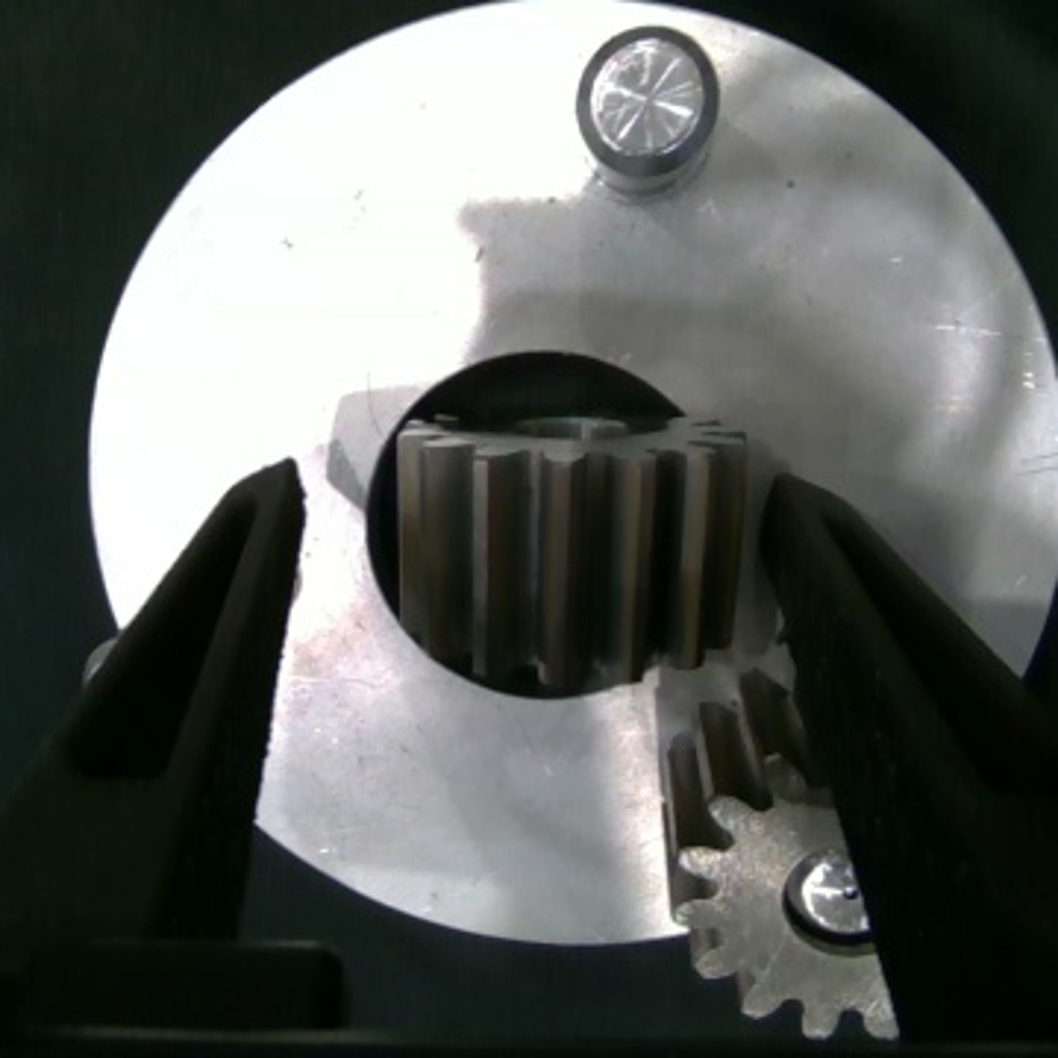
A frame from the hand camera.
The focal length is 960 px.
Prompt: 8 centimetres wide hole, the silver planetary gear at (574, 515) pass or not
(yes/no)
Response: yes

